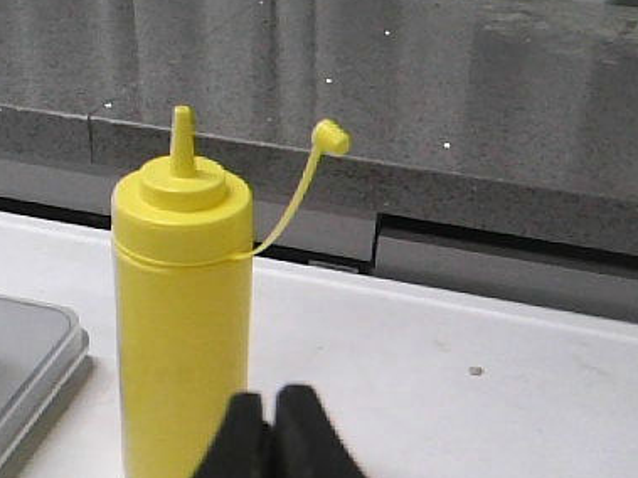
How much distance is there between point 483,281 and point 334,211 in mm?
122

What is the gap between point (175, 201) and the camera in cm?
33.8

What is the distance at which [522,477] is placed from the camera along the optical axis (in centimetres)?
45.7

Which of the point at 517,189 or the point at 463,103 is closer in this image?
the point at 517,189

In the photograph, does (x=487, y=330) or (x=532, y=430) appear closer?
(x=532, y=430)

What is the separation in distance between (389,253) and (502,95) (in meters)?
0.202

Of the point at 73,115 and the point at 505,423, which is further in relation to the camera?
the point at 73,115

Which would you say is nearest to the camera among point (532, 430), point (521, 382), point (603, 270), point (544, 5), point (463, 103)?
point (532, 430)

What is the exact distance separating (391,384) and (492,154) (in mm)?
194

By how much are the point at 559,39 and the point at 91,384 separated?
25.51 inches

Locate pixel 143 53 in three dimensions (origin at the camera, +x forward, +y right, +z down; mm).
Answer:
(772, -165, -175)

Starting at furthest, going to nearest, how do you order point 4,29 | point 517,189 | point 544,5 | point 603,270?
point 544,5 → point 4,29 → point 603,270 → point 517,189

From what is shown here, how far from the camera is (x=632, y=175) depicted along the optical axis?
59.2 centimetres

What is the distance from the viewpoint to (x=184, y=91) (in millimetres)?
686

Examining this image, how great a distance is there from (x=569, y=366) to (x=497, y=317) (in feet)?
0.206

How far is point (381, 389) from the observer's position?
1.682 feet

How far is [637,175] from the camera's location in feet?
1.943

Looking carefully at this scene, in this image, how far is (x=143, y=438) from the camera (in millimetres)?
382

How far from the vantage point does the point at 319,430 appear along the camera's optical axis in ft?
0.332

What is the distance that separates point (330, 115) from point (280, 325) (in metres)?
0.185

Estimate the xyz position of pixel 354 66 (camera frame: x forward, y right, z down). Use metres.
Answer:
(0.779, 0.033, -0.162)

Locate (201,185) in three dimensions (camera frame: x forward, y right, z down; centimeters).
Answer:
(34.6, -5.0, -2.2)

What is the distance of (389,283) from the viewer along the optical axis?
0.623 m
